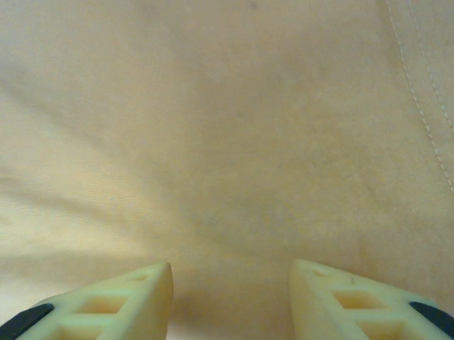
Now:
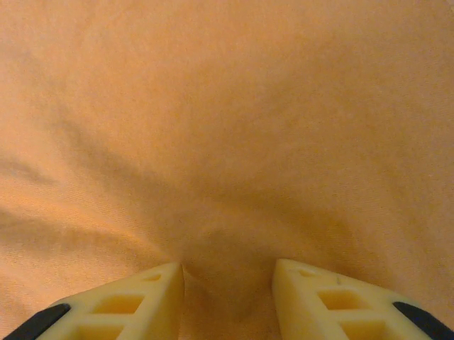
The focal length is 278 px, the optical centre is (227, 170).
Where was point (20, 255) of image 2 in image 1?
out of view
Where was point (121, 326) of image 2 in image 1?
on the gripper
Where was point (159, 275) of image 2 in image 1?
on the gripper
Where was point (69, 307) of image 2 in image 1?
on the gripper
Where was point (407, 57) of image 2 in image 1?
out of view
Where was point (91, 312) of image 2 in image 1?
on the gripper
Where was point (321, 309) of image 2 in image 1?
on the gripper
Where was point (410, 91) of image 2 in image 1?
out of view
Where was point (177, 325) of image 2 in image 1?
on the gripper
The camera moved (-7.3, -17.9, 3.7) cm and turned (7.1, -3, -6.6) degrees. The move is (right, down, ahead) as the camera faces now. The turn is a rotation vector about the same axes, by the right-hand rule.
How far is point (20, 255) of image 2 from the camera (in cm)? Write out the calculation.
In image 1: out of view, so can't triangulate
Depth by eye ≈ 11.9 cm
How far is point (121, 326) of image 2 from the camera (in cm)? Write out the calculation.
In image 1: it moves with the camera, so can't triangulate
Depth by eye ≈ 5.8 cm
